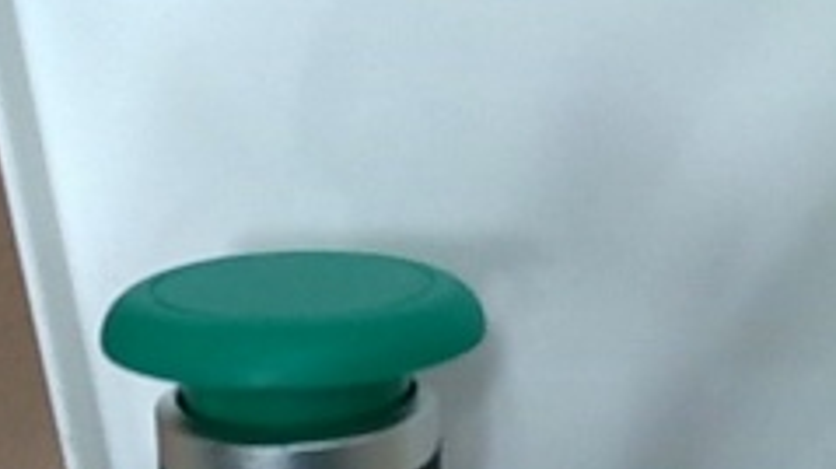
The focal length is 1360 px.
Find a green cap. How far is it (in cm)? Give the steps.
Pixel: (285, 348)
Endpoints: (103, 348), (470, 348)
Size in the image = 470 - 103 = 367 px
Physical size ~ 3.7 cm
Depth = focal length * physical size / size in the image = 1360 * 3.7 / 367 = 13.7 cm
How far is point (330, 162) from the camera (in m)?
0.172
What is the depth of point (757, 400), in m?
0.173
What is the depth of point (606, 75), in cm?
16.3
